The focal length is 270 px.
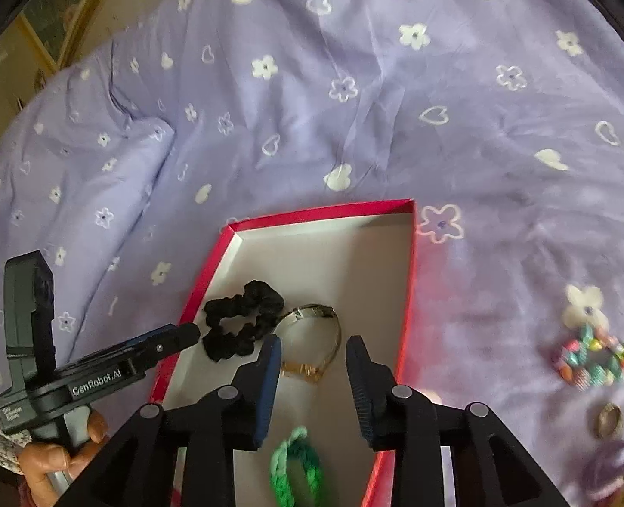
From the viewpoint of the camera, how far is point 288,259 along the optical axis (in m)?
0.258

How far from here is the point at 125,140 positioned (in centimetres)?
52.6

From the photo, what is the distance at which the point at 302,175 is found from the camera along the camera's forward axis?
333 mm

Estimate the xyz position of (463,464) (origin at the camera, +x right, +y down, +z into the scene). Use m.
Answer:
(0.045, 0.060, 0.049)

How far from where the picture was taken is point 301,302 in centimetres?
22.0

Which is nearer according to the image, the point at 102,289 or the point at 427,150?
the point at 427,150

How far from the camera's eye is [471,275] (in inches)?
6.58

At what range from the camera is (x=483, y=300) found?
152 mm

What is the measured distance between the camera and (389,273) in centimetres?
19.7

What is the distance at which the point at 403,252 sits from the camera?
0.202m

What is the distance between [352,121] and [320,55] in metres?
0.126

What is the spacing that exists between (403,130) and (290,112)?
18.0 centimetres

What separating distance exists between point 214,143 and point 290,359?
17.24 inches

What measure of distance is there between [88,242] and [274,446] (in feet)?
1.834

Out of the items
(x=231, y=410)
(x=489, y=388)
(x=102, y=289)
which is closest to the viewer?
(x=231, y=410)

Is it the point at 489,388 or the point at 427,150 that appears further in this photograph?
the point at 427,150

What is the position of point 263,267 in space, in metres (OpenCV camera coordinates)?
(-0.050, 0.015, 0.268)

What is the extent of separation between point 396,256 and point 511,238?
97mm

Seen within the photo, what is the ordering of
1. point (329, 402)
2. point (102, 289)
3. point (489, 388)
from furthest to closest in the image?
point (102, 289) > point (329, 402) > point (489, 388)

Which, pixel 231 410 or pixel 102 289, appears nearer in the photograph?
pixel 231 410

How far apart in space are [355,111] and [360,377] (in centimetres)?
34.4

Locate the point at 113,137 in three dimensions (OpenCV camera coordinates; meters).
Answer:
(-0.607, -0.375, 0.592)

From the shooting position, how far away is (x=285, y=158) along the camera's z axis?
14.22 inches
